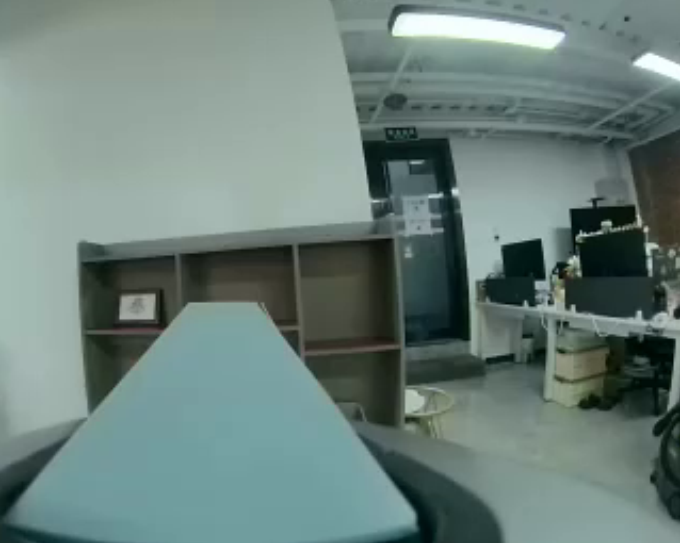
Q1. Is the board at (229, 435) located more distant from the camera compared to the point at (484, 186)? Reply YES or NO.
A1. NO

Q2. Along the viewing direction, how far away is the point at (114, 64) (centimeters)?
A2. 83.0 centimeters

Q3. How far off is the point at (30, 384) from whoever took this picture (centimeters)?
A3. 75.1 centimeters

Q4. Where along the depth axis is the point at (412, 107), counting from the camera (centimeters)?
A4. 344.5 centimeters

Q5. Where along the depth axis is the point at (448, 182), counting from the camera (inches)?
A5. 156.1 inches

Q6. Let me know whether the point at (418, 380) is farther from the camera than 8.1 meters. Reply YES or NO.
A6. NO

